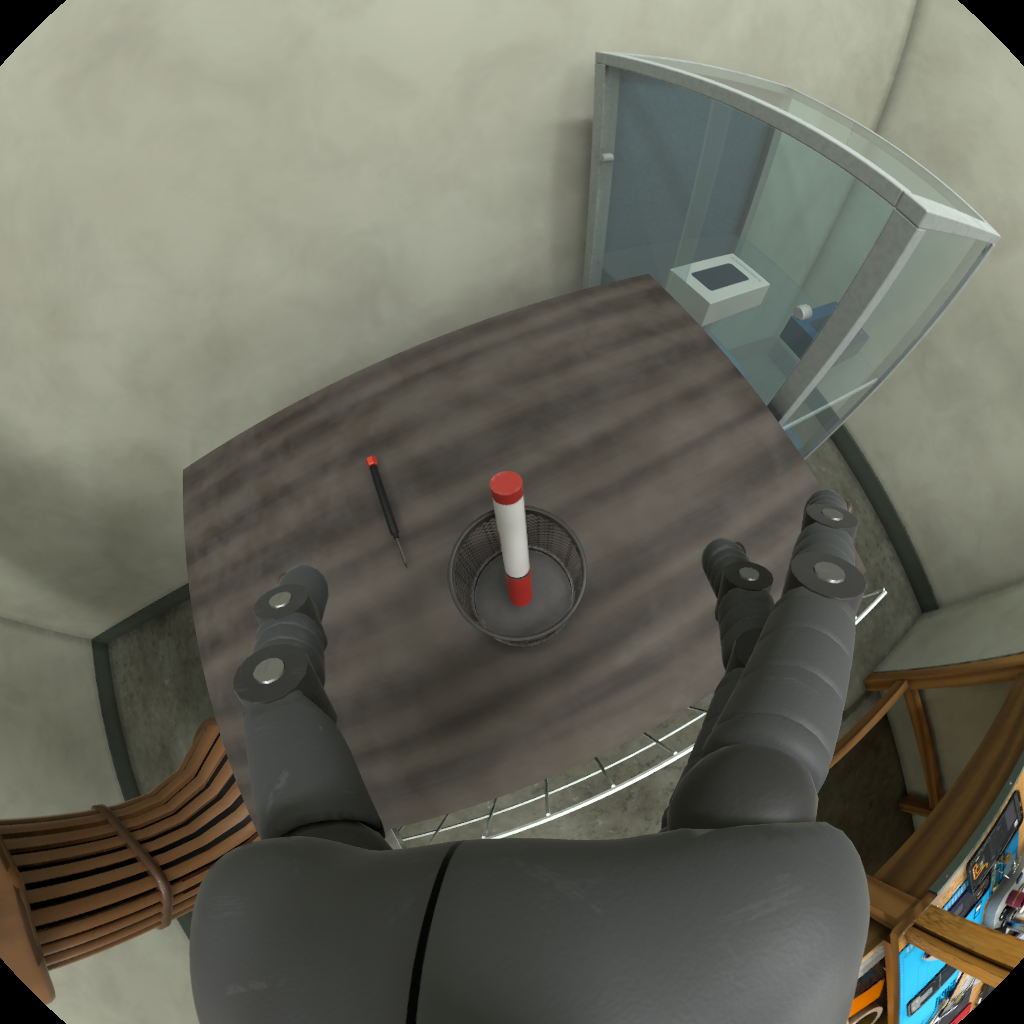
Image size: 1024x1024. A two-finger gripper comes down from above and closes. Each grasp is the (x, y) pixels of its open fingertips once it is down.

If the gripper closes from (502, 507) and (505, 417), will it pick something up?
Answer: No

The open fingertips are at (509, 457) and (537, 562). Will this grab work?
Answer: Yes

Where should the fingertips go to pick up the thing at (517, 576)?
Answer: [[487, 542], [542, 489]]

